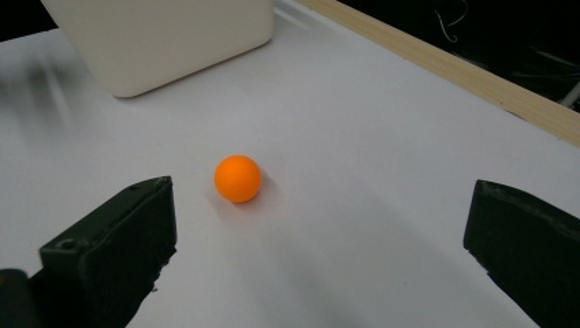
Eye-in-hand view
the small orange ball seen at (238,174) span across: 4 centimeters
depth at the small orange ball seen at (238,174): 24 centimeters
